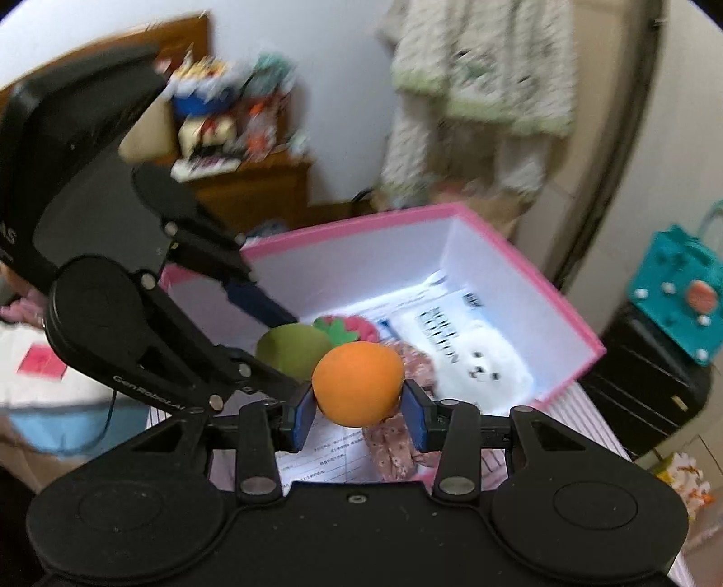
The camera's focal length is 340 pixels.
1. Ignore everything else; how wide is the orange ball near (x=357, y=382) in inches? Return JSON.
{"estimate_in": 1.5}
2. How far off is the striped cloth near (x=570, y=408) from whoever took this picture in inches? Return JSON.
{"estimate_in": 11.6}
